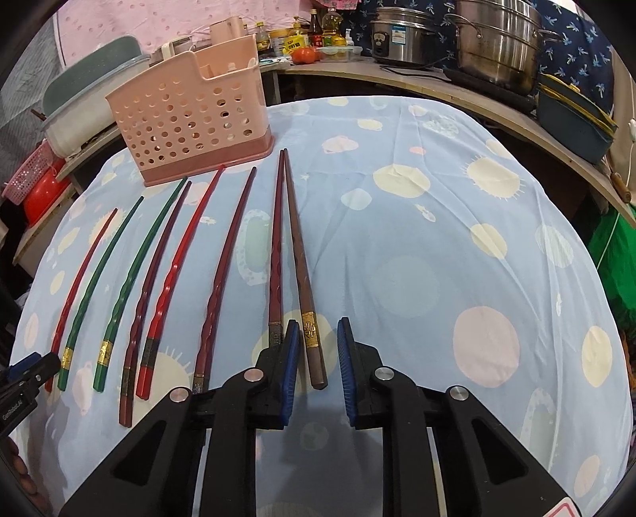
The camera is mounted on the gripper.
Input: is the camera less than 30 centimetres away from the dark red chopstick at pixel (274, 254)
Output: yes
Input: is the camera less than 10 centimetres away from the pink perforated holder at pixel (191, 119)
Output: no
Input: is the camera less than 11 centimetres away from the brown chopstick at pixel (301, 275)
Output: no
Input: is the camera less than 20 centimetres away from pixel (384, 72)
Output: no
Input: is the camera less than 30 centimetres away from pixel (190, 386)
Output: yes
